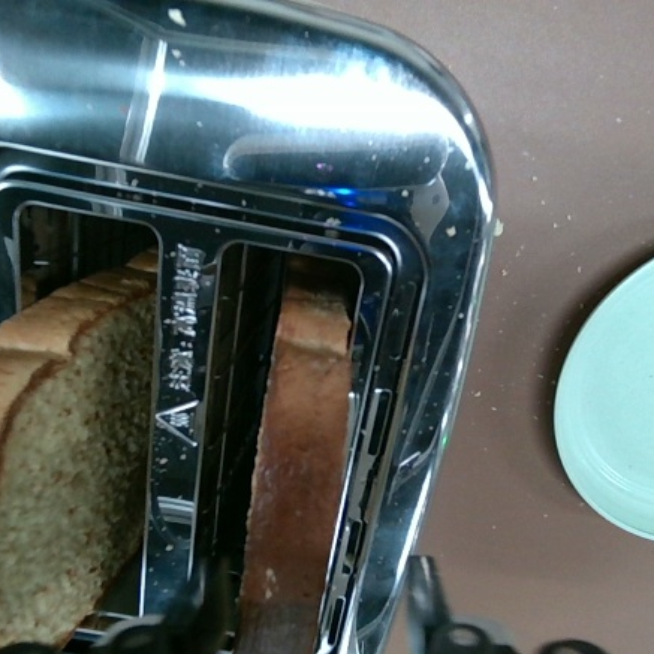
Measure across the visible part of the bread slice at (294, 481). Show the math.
True size ~ 1.9 cm
Opposite edges: (253, 476), (342, 488)
Size in the image = sqrt((342 - 253)**2 + (488 - 476)**2) = 90 px
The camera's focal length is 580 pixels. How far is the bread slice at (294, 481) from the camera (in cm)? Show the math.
Depth = focal length * true size / size in the image = 580 * 1.9 / 90 = 12.2 cm
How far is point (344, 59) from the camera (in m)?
0.127
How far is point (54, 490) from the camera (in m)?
0.152
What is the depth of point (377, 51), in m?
0.127
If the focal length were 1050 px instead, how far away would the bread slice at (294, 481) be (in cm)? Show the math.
Depth = focal length * true size / size in the image = 1050 * 1.9 / 90 = 22.2 cm
